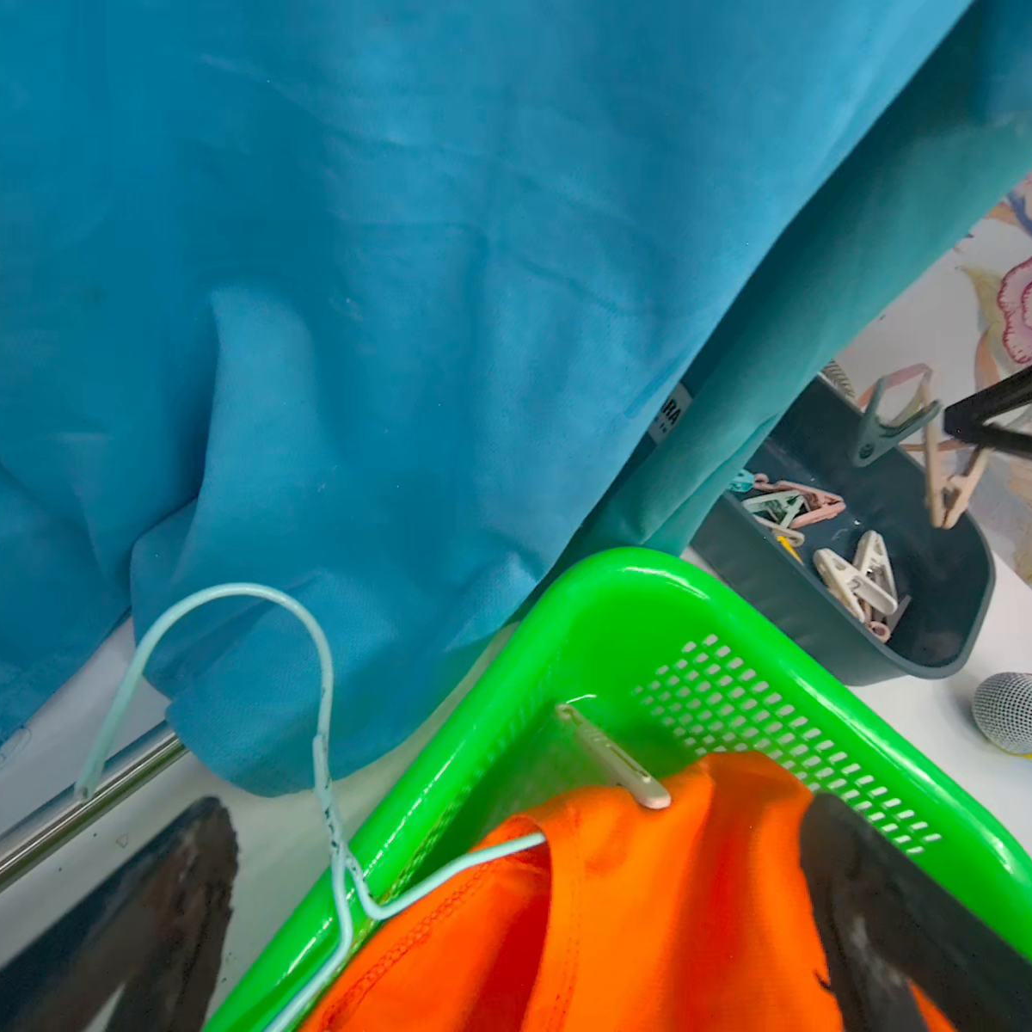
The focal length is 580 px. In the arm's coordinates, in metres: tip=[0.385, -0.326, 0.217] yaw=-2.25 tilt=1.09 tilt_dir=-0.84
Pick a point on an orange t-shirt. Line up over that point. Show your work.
Orange t-shirt: at (640, 926)
Going straight down, the gripper lands at: (419, 876)
Error right in the picture ≈ 0.092 m
Error up in the picture ≈ -0.012 m
Picture right, in the arm's axes = (cos(yaw), sin(yaw)) = (cos(-2.25), sin(-2.25)) = (-0.628, -0.778)
Picture up, in the arm's axes = (-sin(yaw), cos(yaw)) = (0.778, -0.628)
Move = error right · picture right + error up · picture up = 0.092 · (-0.628, -0.778) + (-0.012) · (0.778, -0.628) = (-0.067, -0.064) m
Target = tip + move = (0.385, -0.326) + (-0.067, -0.064) = (0.318, -0.390) m
Distance to move = √((-0.067)² + (-0.064)²) = 0.093 m
Already lined up (within 0.02 m)? 0.093 ≥ 0.02, so no
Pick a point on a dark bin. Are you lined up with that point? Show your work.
Dark bin: at (943, 561)
Going straight down, the gripper lands at: (419, 876)
Error right in the picture ≈ 0.366 m
Error up in the picture ≈ 0.189 m
Picture right, in the arm's axes = (cos(yaw), sin(yaw)) = (cos(-2.25), sin(-2.25)) = (-0.628, -0.778)
Picture up, in the arm's axes = (-sin(yaw), cos(yaw)) = (0.778, -0.628)
Move = error right · picture right + error up · picture up = 0.366 · (-0.628, -0.778) + 0.189 · (0.778, -0.628) = (-0.083, -0.403) m
Target = tip + move = (0.385, -0.326) + (-0.083, -0.403) = (0.302, -0.729) m
Distance to move = √((-0.083)² + (-0.403)²) = 0.411 m
Lined up (within 0.02 m)? 0.411 ≥ 0.02, so no
